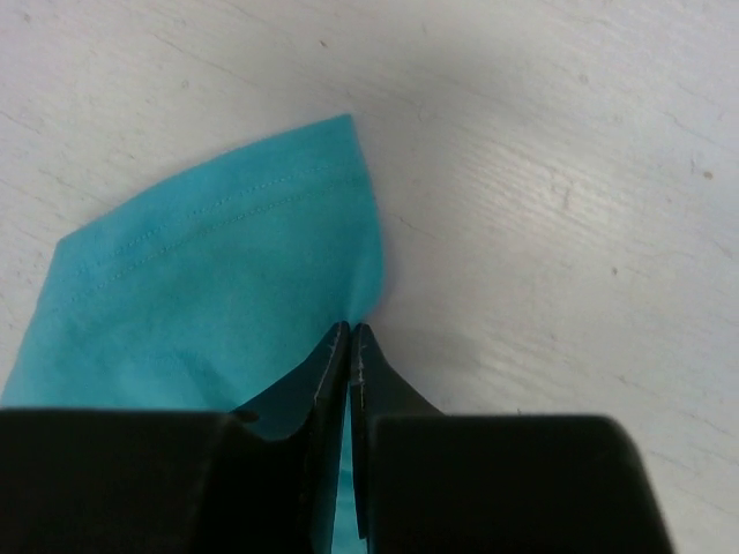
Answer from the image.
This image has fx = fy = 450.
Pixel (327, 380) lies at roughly 3.8 inches from the camera.
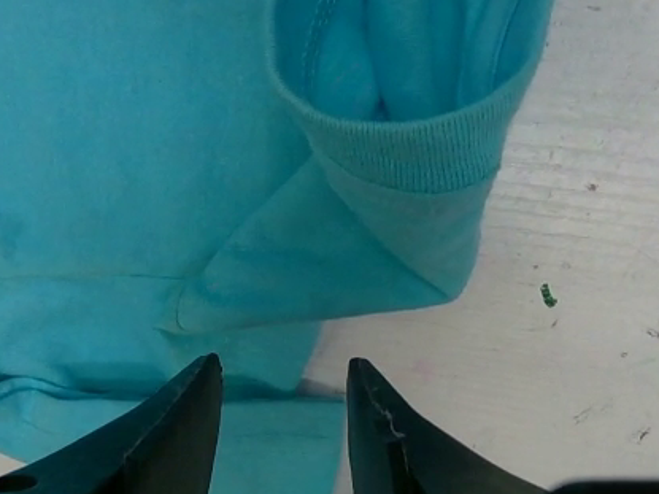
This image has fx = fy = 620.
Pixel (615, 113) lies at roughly 6.4 inches from the camera.
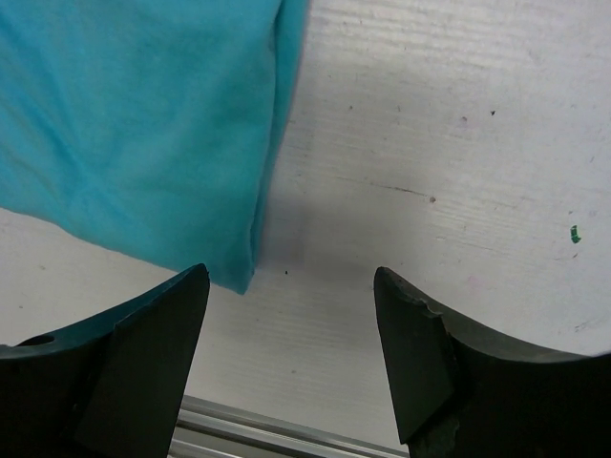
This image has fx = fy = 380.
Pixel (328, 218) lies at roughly 6.8 inches from the camera.
